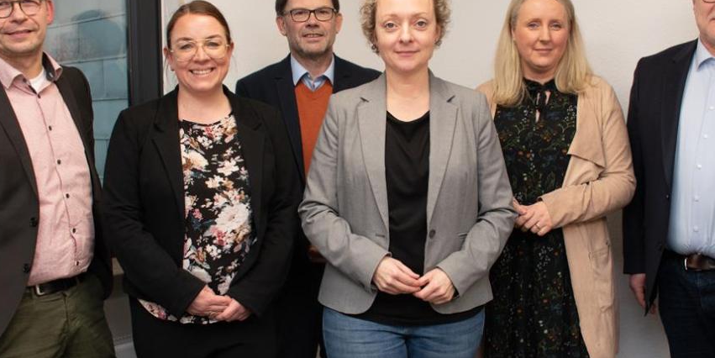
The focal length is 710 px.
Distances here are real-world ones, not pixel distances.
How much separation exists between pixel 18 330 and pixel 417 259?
1097 mm

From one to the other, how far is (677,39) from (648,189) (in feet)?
2.28

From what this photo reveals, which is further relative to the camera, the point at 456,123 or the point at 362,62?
the point at 362,62

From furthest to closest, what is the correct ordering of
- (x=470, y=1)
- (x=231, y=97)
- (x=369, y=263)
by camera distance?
(x=470, y=1), (x=231, y=97), (x=369, y=263)

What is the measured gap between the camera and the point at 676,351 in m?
2.27

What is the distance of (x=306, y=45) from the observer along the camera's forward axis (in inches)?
96.9

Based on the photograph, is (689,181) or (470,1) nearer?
(689,181)

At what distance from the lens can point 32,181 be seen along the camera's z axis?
1.95 m

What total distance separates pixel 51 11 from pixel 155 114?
0.47 meters

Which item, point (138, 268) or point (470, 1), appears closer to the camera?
point (138, 268)

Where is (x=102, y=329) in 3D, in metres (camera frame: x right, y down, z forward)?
(-0.76, 0.45, 2.17)

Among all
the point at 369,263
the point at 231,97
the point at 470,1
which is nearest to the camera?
the point at 369,263

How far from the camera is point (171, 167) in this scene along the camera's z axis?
192cm

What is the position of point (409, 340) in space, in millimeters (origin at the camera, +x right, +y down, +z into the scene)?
(139, 428, 1882)

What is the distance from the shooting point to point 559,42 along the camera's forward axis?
2184 mm

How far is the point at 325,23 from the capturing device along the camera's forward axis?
2.50 meters

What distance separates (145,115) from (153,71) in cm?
100

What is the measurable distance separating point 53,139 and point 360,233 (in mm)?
931

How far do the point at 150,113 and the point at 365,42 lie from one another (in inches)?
71.9

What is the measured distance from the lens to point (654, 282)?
2236 mm

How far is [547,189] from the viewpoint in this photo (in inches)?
85.0

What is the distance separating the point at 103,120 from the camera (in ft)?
9.48

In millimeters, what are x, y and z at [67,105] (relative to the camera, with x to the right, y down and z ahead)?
(-863, -220, 2143)
